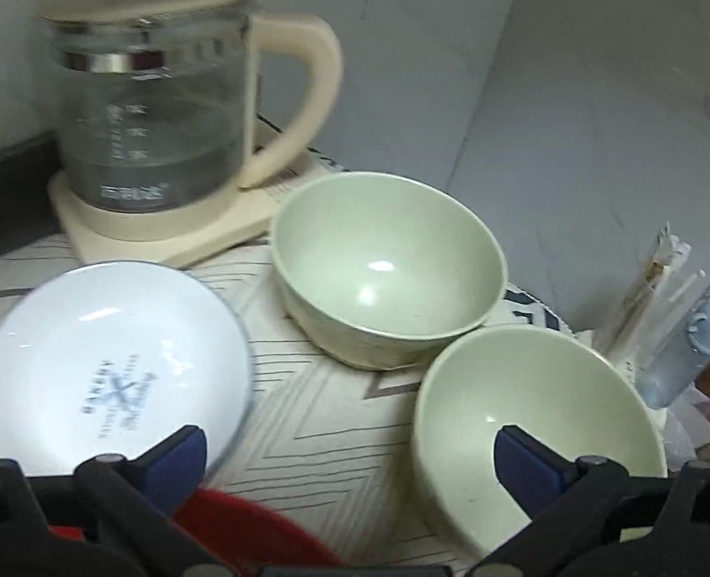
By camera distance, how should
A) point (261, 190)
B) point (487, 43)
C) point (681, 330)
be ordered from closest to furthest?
point (261, 190), point (681, 330), point (487, 43)

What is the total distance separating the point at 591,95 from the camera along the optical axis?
0.792 m

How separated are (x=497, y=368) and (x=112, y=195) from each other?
281mm

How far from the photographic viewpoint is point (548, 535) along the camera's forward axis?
6.8 cm

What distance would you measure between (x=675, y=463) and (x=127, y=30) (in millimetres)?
1114

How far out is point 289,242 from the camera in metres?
0.329

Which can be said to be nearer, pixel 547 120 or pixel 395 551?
pixel 395 551

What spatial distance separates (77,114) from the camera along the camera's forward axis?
27.5 cm

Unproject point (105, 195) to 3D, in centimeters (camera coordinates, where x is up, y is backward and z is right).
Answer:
(6.7, -31.4, -17.5)

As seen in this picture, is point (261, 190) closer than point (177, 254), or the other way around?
point (177, 254)

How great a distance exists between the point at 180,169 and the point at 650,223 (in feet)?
2.739

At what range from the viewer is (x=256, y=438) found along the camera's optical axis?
289 mm

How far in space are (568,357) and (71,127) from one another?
361mm

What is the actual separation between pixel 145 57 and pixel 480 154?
0.888 meters

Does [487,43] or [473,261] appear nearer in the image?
[473,261]

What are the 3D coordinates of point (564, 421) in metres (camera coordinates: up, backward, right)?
(-0.085, -0.296, 0.137)

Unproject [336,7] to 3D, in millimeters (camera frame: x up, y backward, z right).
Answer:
(358, -559, -23)

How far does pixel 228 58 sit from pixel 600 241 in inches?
33.15

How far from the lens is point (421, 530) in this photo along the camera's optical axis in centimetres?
26.8

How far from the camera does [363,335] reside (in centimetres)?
26.9

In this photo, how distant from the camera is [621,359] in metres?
0.733

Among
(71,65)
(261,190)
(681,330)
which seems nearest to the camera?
(71,65)

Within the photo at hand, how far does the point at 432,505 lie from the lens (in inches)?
8.75
